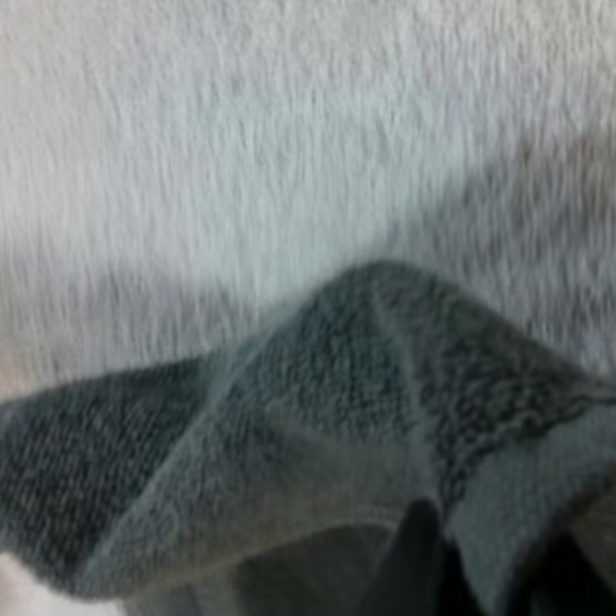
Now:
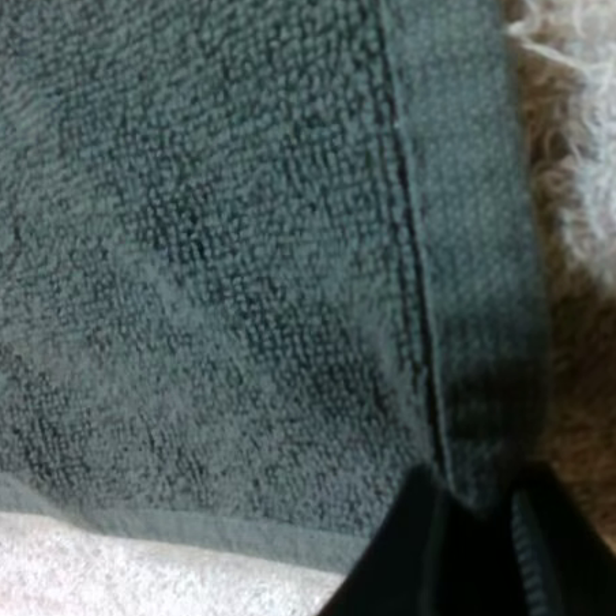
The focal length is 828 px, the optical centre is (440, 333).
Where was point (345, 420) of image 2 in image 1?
out of view
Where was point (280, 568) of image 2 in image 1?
out of view
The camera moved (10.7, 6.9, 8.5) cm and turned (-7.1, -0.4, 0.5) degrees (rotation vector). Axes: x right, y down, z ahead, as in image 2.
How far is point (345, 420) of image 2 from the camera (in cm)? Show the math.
Match in image 1: out of view, so can't triangulate
Estimated depth ≈ 13.8 cm
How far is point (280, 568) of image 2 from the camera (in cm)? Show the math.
Match in image 1: out of view, so can't triangulate
Estimated depth ≈ 16.7 cm
